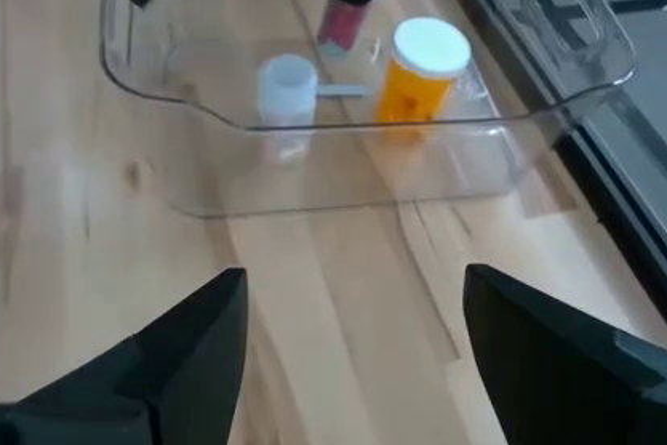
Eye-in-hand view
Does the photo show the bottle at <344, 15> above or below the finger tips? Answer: The bottle at <344, 15> appears above the finger tips in the photo.
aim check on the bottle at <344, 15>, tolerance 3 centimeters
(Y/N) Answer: N
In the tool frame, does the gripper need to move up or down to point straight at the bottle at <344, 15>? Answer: You'd move up.
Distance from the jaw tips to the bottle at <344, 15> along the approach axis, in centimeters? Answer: Roughly 19.9 centimeters.
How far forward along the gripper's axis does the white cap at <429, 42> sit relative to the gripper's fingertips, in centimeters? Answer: 21.6 centimeters forward.
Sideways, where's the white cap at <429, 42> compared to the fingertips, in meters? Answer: Around 0.053 meters right.
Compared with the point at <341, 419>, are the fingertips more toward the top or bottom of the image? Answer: The fingertips are nearer the top of the image than the point at <341, 419>.
